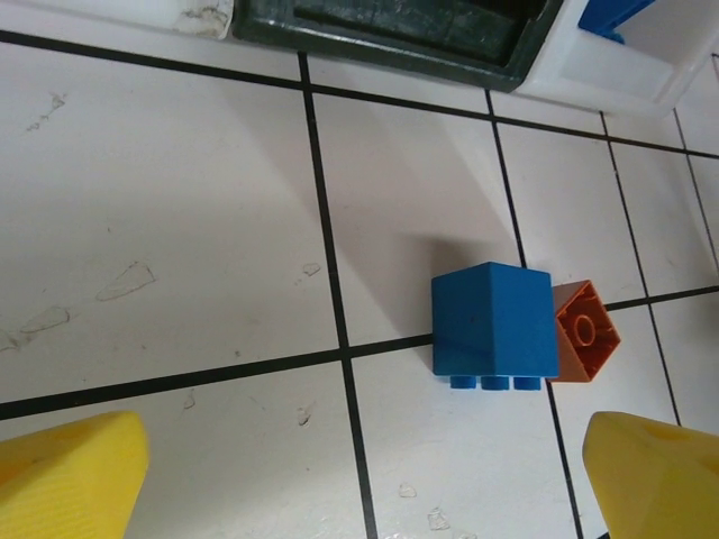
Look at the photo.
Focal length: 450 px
Question: A hand reaching in from which edge of the photo is more likely to knock the black container at pixel (478, 42), right or left?
Answer: right

Question: Suppose the left side of the image were blacked out. Would the part of the black container at pixel (478, 42) be hidden?
Answer: no

